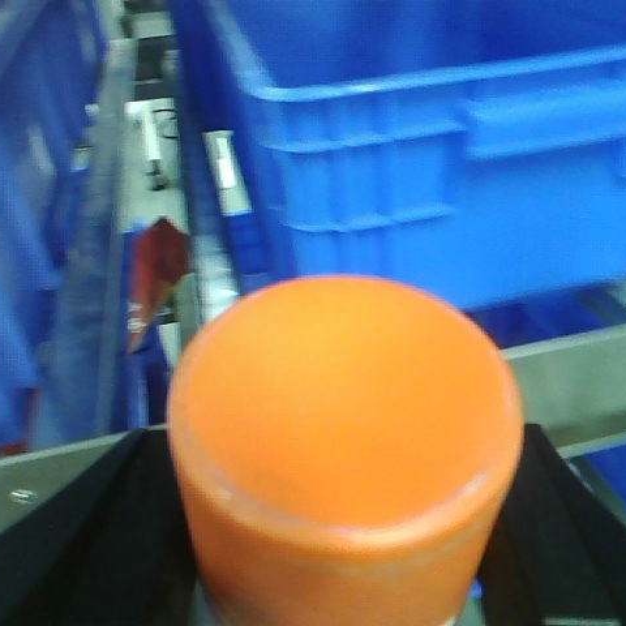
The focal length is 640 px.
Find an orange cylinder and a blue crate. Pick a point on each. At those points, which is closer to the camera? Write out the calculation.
Orange cylinder: pixel (347, 424), depth ≈ 8.1 cm
Blue crate: pixel (484, 153), depth ≈ 34.9 cm
Compare the depths: 8.1 < 34.9
Answer: orange cylinder
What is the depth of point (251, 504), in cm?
7.5
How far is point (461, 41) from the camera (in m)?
0.737
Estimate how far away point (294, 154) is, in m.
0.345
